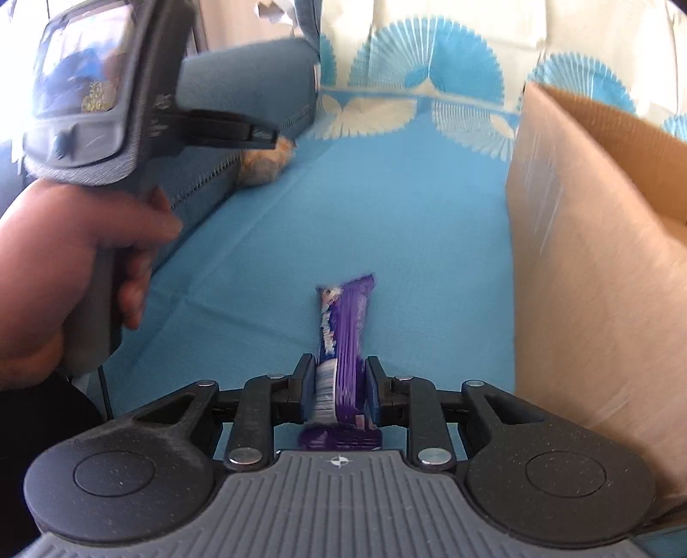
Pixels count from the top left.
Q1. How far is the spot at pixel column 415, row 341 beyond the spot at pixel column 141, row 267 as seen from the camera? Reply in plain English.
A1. The spot at pixel column 415, row 341 is farther from the camera than the spot at pixel column 141, row 267 by 0.058 m.

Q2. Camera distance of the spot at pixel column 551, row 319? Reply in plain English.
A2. The distance from the camera to the spot at pixel column 551, row 319 is 0.139 m.

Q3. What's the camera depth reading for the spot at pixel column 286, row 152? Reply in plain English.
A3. The spot at pixel column 286, row 152 appears at a camera distance of 0.355 m.

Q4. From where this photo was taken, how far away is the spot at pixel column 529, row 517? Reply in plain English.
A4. The distance between the lens and the spot at pixel column 529, row 517 is 0.036 m.

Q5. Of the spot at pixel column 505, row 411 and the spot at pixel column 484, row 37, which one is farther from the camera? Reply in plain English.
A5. Of the spot at pixel column 484, row 37 and the spot at pixel column 505, row 411, the more distant from the viewpoint is the spot at pixel column 484, row 37.

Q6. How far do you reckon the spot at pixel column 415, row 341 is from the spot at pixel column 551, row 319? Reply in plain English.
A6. Measured in 3D, the distance from the spot at pixel column 415, row 341 to the spot at pixel column 551, row 319 is 0.086 m.

